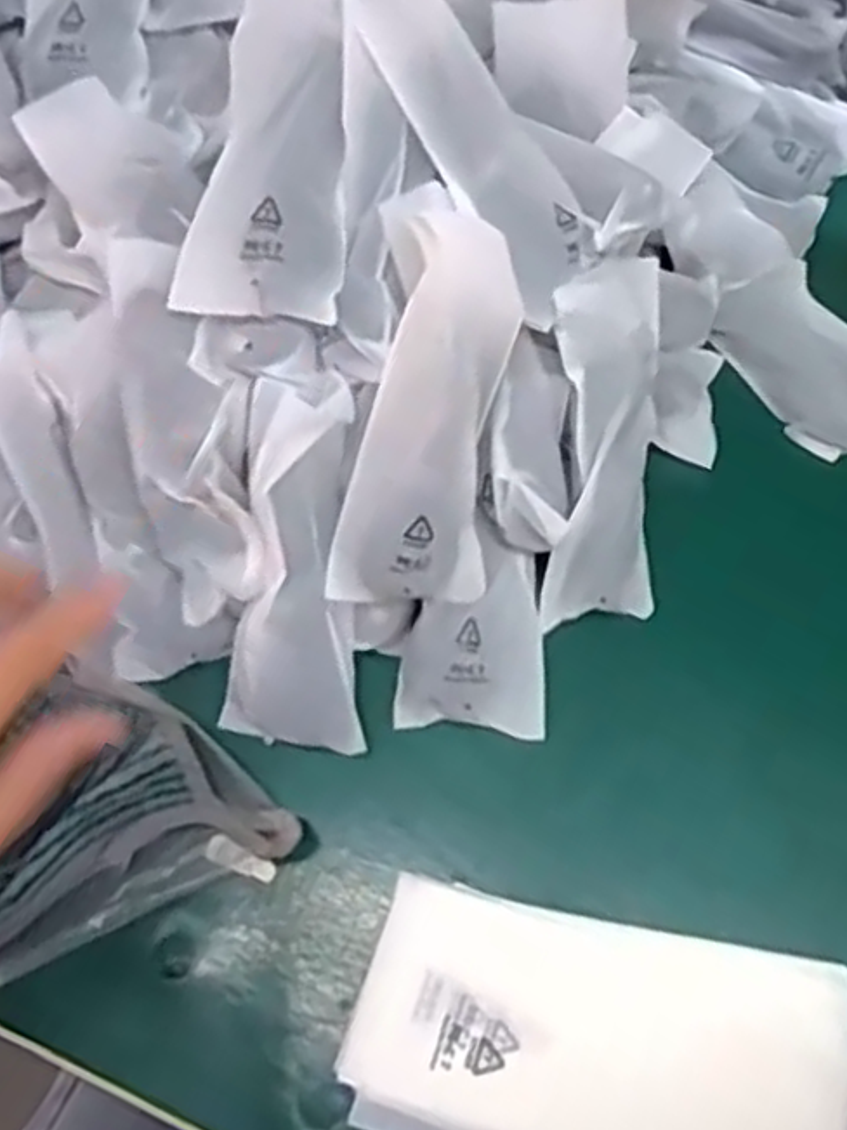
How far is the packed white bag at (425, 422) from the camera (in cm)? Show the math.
Edge pixels: (438, 191), (382, 605)
True size ~ 16.1 cm
Size in the image = sqrt((438 - 382)**2 + (605 - 191)**2) = 418 px
Focal length ~ 1090 px
Distance from the camera = focal length * true size / size in the image = 1090 * 16.1 / 418 = 42.0 cm
